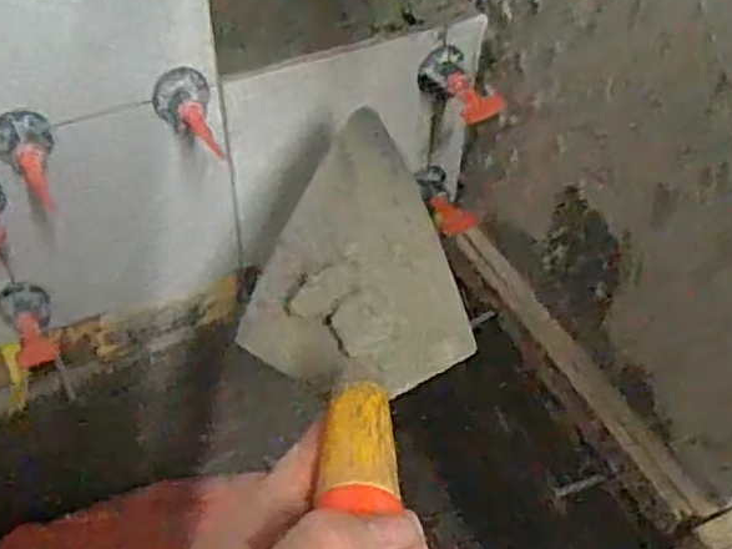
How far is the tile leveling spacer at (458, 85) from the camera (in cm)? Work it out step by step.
Endpoints: (429, 51), (491, 120)
True size ≈ 6.1 cm
Apparent size = √((491 - 429)² + (120 - 51)²) = 93 px
Focal length ≈ 780 px
Depth = focal length × true size / apparent size = 780 × 6.1 / 93 = 51.2 cm
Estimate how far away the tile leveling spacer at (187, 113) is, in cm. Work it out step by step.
Endpoints: (199, 70), (217, 158)
True size ≈ 5.0 cm
Apparent size = √((217 - 199)² + (158 - 70)²) = 90 px
Depth = focal length × true size / apparent size = 780 × 5.0 / 90 = 43.3 cm
